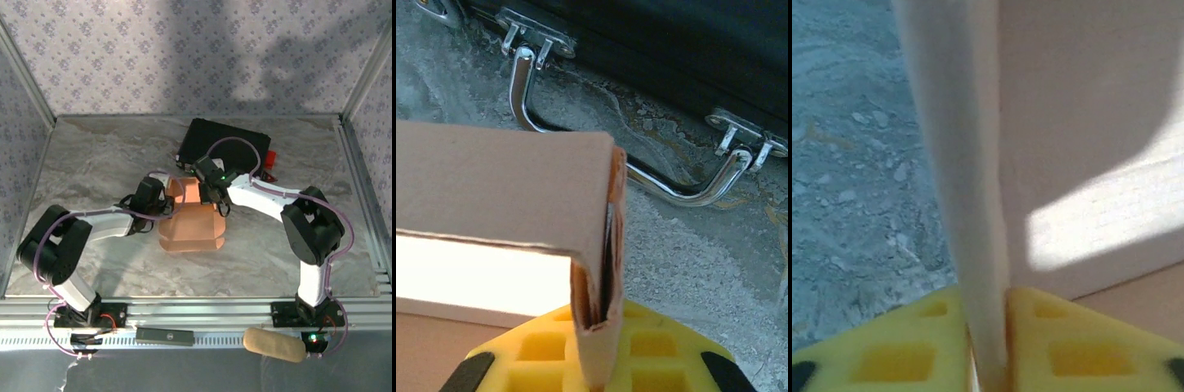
Operator: How far is the paper box seen at (1169, 89) displaced vertically from the end effector's aim, in the end effector frame?
(A) up 3.6 centimeters
(B) down 3.6 centimeters
Robot: A
Operator: Relative to where the hand is now, is the paper box seen at (1169, 89) left or right?
(A) left
(B) right
Robot: B
Operator: How far does the TCP still need to travel forward to reach the level of the paper box seen at (1169, 89)?
(A) 14.9 centimeters
(B) 3.2 centimeters
(C) 1.5 centimeters
(D) 6.9 centimeters
Robot: B
